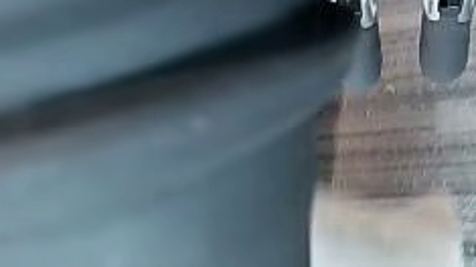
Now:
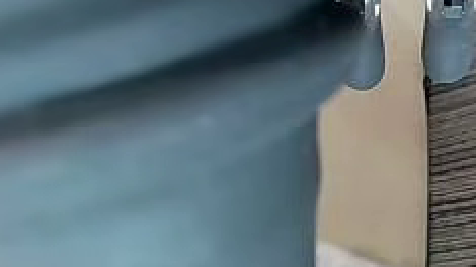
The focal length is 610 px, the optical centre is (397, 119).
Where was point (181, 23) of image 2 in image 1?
on the gripper
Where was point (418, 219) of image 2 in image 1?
hidden
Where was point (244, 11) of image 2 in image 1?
on the gripper
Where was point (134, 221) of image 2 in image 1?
on the gripper
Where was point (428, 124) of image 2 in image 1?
out of view
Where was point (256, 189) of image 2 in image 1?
on the gripper
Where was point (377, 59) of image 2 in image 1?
on the gripper
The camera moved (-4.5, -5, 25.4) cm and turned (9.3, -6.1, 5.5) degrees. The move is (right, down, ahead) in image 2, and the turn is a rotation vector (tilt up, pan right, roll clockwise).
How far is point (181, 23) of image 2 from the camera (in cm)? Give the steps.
Same point in image 1: it moves with the camera, so can't triangulate
Depth by eye ≈ 4.9 cm
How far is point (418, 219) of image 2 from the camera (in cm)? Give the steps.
Same point in image 1: hidden, so can't triangulate
Depth by eye ≈ 43.6 cm
